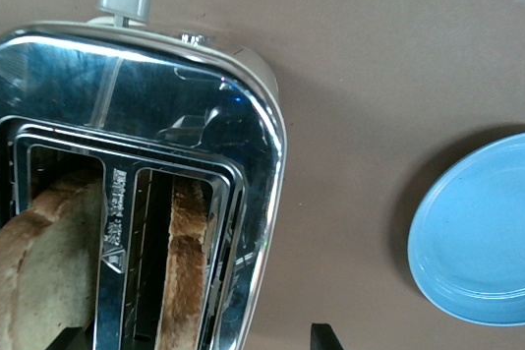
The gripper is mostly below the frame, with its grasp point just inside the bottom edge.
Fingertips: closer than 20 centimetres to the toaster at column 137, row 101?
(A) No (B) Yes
B
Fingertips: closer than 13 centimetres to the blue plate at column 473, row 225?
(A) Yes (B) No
B
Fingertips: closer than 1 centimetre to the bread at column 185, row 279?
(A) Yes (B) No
B
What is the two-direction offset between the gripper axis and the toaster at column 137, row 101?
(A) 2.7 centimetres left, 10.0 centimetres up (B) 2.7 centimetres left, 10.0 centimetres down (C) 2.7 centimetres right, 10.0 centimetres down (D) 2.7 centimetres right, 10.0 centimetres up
A
